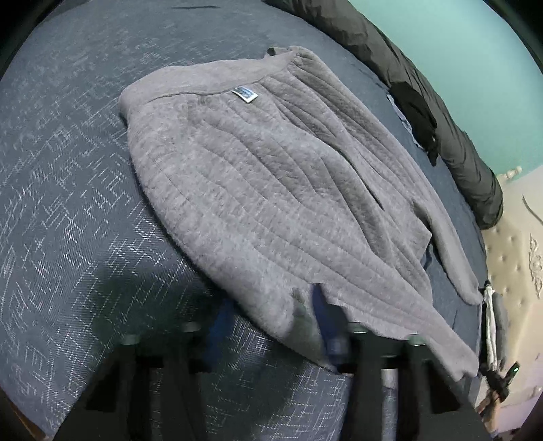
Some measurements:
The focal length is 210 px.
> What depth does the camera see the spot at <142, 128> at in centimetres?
~8.9 centimeters
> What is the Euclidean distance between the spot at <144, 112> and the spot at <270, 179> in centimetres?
~9.9 centimeters
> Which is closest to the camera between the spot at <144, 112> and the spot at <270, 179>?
the spot at <144, 112>
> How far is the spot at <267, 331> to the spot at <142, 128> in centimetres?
~14.0 centimeters
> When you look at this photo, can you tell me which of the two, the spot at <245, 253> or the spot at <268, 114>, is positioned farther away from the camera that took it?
the spot at <268, 114>
